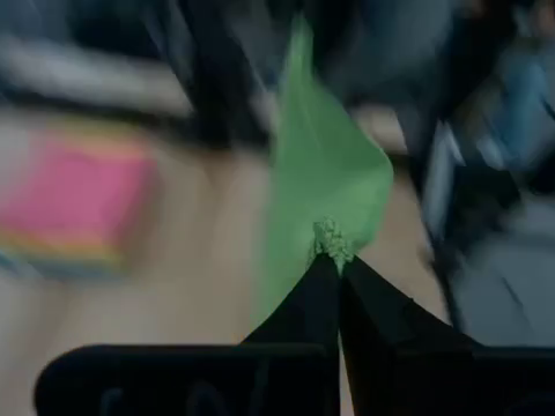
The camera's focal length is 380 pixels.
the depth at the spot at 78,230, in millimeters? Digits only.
427

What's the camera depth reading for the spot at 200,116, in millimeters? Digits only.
591

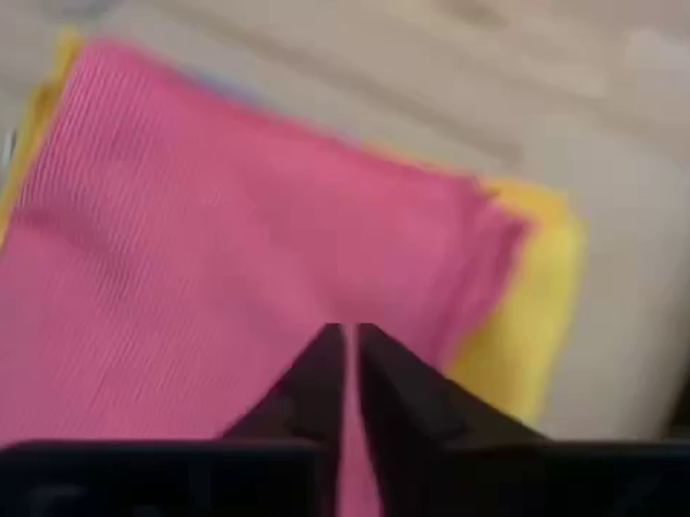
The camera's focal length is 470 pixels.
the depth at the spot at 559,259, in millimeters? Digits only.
156

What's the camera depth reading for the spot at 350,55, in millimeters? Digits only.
193

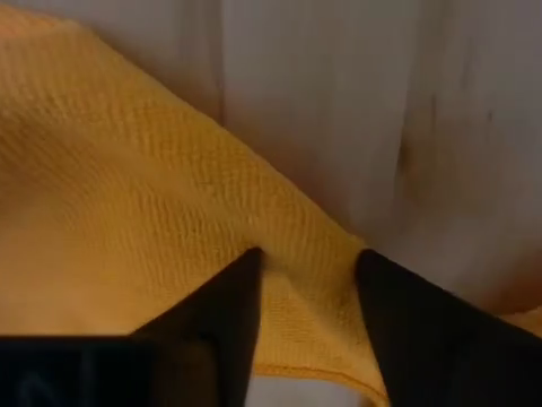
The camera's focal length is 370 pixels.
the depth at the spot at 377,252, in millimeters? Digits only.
99

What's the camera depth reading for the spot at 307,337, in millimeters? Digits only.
115

